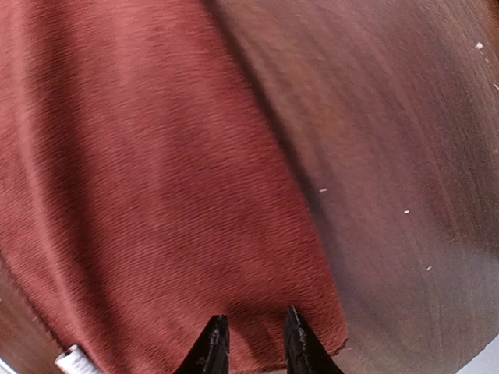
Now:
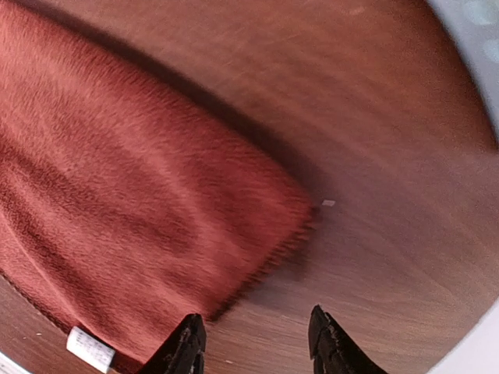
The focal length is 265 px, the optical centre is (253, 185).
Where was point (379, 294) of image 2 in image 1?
[411, 342]
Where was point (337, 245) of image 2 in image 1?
[414, 300]
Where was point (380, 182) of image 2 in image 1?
[455, 264]
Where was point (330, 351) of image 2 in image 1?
on the gripper
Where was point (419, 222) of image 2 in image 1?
[457, 296]
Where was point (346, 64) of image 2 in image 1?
[477, 184]
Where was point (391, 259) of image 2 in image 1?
[431, 318]
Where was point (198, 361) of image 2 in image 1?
on the gripper
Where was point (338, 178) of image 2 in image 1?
[441, 254]
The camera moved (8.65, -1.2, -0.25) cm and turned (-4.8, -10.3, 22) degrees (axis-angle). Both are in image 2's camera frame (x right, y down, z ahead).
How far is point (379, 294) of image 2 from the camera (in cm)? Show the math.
In image 1: (411, 342)
Lens distortion: too large to triangulate
Estimated depth ≈ 11.1 cm
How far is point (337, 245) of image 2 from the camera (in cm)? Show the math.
In image 1: (414, 300)
Lens distortion: too large to triangulate
Estimated depth ≈ 10.1 cm
